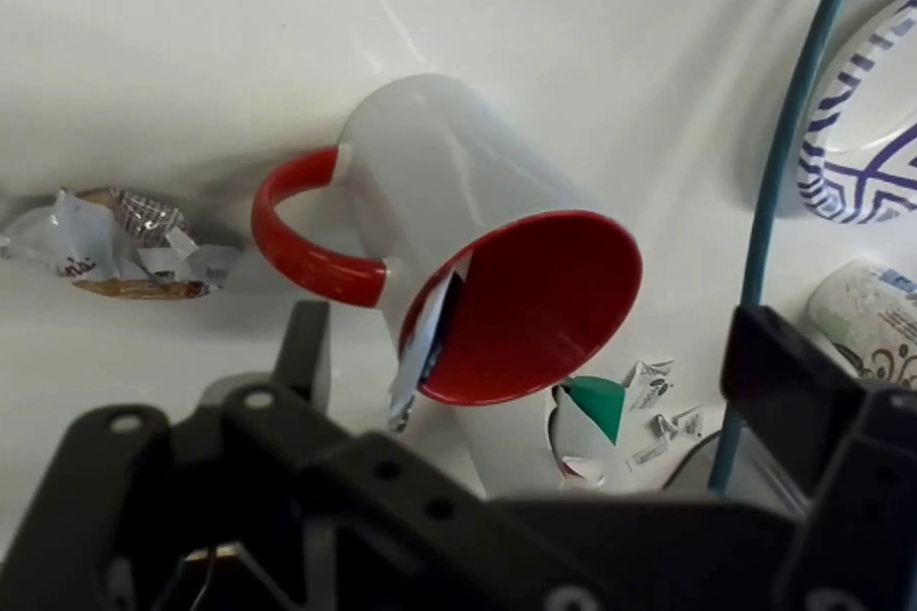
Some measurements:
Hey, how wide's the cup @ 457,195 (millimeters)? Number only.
77

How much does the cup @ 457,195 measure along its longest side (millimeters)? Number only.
127

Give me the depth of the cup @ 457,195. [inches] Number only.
9.3

